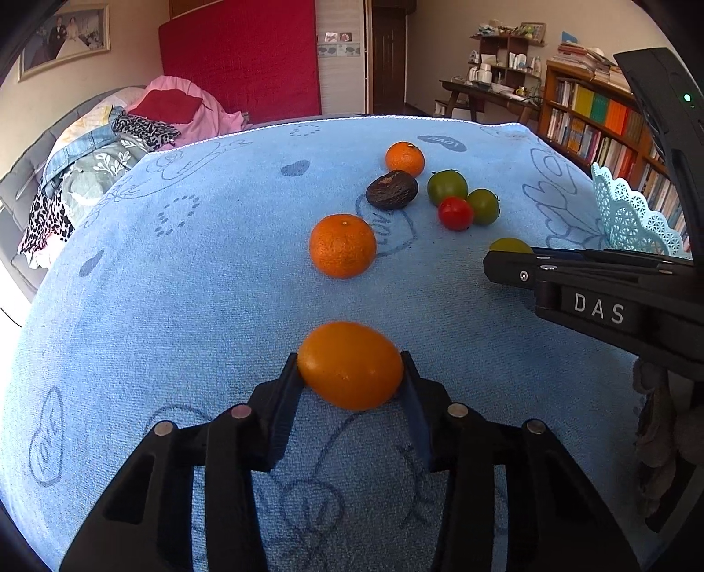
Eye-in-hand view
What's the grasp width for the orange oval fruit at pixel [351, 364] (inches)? 1.7
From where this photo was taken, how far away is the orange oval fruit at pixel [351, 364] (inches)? 3.9
